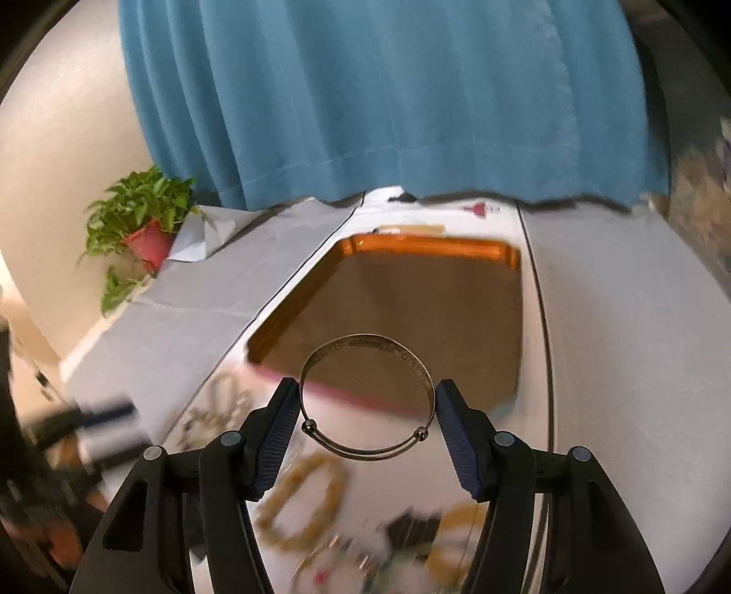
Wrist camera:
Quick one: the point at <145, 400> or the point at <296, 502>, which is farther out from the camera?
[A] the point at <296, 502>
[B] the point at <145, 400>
B
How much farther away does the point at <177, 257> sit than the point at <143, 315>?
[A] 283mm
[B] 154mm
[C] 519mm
B
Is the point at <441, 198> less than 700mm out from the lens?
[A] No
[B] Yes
B
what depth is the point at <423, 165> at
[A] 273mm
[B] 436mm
B
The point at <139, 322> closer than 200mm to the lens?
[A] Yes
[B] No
B
